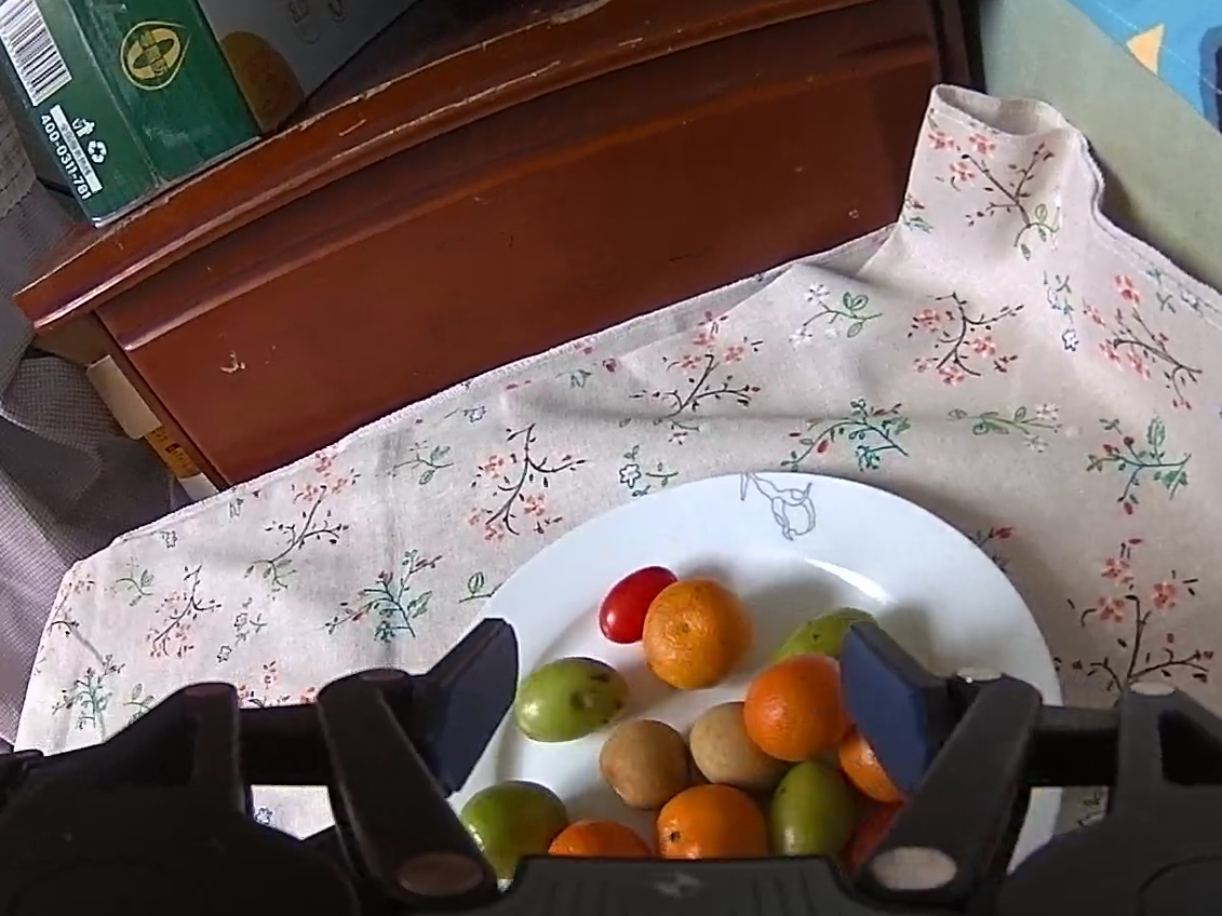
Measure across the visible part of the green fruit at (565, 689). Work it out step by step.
Real size ≈ 2.5 cm
Endpoints: (556, 661), (581, 737)
Size in pixels = sqrt((581 - 556)^2 + (737 - 661)^2) = 80 px
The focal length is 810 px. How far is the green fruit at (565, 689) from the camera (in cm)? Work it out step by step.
Depth = focal length * real size / size in pixels = 810 * 2.5 / 80 = 25.3 cm
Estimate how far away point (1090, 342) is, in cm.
28.3
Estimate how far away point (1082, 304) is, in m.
0.282
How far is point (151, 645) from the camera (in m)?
0.343
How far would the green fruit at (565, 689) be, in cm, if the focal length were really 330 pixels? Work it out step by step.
Depth = focal length * real size / size in pixels = 330 * 2.5 / 80 = 10.3 cm
